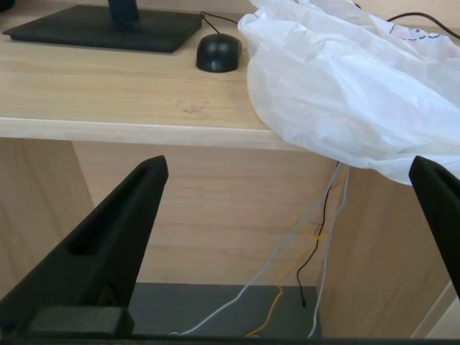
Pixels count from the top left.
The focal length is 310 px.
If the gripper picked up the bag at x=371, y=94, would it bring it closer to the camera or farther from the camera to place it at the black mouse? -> Farther.
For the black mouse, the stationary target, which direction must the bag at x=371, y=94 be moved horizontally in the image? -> Left.
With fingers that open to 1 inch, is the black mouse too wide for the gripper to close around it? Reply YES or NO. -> YES.
